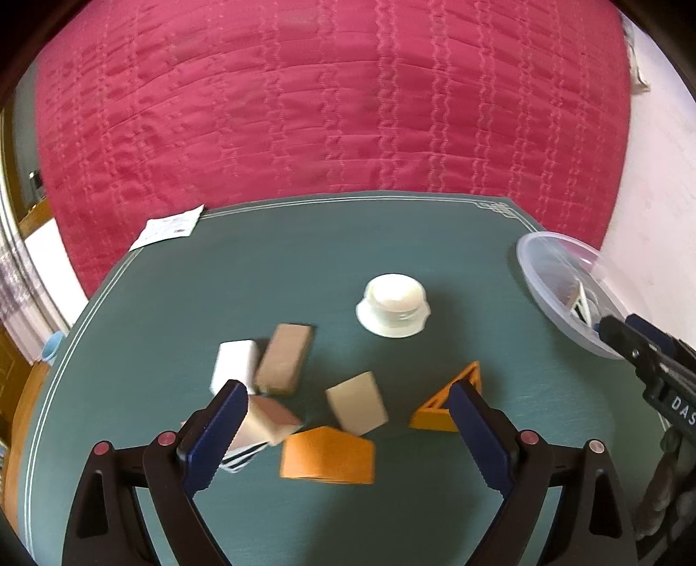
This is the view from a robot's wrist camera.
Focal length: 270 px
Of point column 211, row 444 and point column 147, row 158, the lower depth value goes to point column 211, row 444.
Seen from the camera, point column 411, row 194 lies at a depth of 18.1 in.
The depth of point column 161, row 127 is 13.3 in.
